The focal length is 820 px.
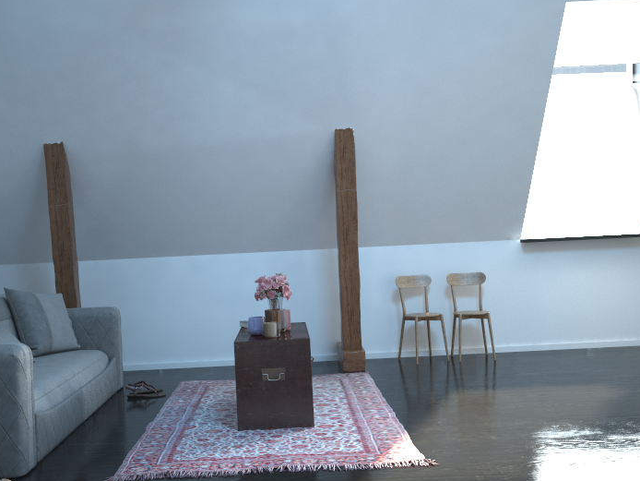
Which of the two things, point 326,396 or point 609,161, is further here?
point 609,161

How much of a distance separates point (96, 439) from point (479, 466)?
81.9 inches

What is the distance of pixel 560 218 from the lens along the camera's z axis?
75.1 ft

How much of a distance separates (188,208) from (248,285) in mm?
871

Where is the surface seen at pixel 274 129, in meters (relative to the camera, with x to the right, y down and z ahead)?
(-0.35, -0.84, 6.19)

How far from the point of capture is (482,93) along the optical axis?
611cm

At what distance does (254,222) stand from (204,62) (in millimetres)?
1525

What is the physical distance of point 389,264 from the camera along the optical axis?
7.03 meters

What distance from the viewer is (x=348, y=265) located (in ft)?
21.0

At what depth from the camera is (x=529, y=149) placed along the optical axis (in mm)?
6472

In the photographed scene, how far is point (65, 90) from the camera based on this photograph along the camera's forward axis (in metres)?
5.84

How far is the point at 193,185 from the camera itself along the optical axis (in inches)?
255

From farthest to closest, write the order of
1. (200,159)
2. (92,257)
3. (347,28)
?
(92,257) → (200,159) → (347,28)

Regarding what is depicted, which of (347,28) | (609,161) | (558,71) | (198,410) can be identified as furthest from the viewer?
(609,161)

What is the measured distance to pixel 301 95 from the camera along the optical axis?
6.01 m

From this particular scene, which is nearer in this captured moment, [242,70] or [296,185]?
[242,70]

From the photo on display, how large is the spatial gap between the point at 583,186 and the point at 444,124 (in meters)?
17.8

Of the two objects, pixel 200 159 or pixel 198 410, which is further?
pixel 200 159

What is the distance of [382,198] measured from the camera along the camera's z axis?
22.0 feet

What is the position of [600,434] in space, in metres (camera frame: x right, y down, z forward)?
(1.39, 0.96, 4.16)

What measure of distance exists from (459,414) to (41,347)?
275cm

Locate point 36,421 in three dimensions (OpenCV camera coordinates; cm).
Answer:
(-140, 89, 400)

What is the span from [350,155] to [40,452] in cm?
325
